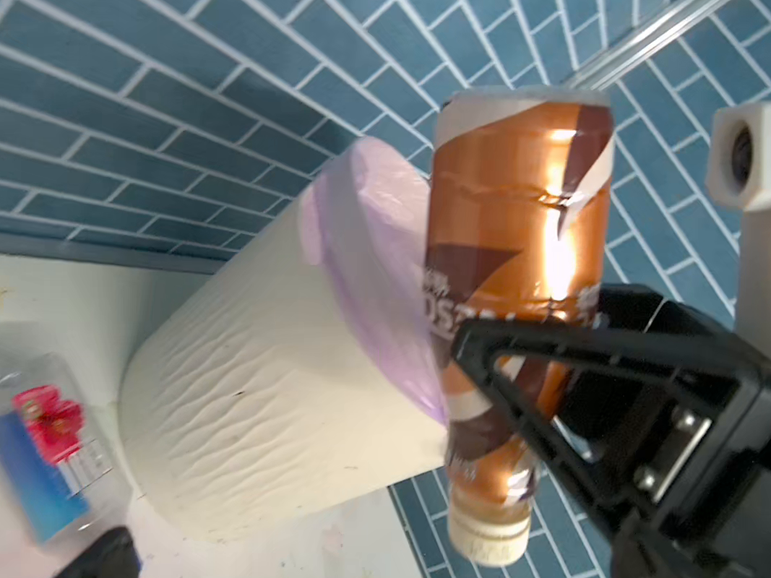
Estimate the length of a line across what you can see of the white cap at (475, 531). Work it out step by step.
Actual size ≈ 3.1 cm
Edges: (447, 529), (528, 536)
Apparent size = √((528 - 447)² + (536 - 529)²) = 81 px
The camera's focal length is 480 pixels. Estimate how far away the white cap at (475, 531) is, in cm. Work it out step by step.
Distance from the camera = focal length · actual size / apparent size = 480 · 3.1 / 81 = 18.4 cm
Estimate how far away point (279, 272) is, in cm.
35.0
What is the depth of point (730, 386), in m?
0.128
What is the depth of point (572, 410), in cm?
17.6
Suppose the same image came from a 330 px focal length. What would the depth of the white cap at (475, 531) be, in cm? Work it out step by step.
Distance from the camera = focal length · actual size / apparent size = 330 · 3.1 / 81 = 12.6 cm
